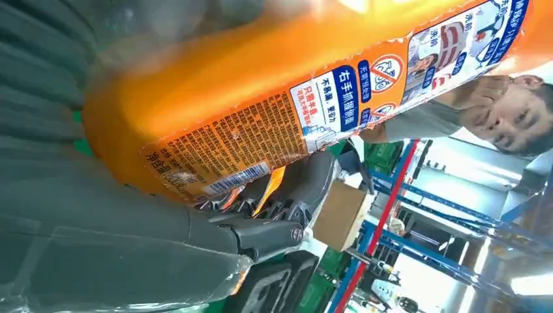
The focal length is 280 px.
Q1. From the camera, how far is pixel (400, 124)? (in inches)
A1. 39.6 inches

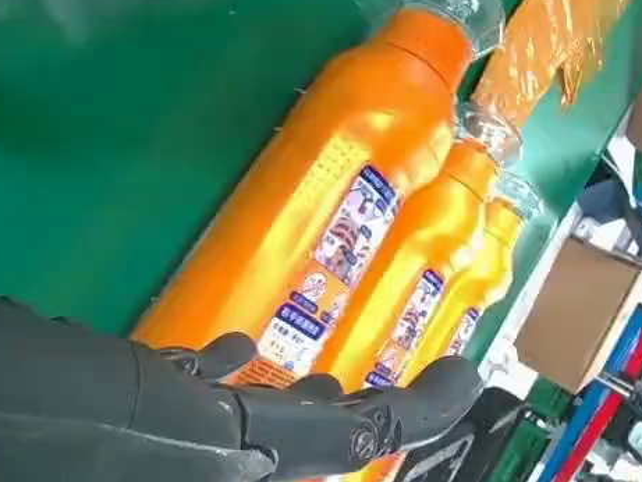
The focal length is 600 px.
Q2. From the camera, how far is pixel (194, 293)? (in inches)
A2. 10.9 inches

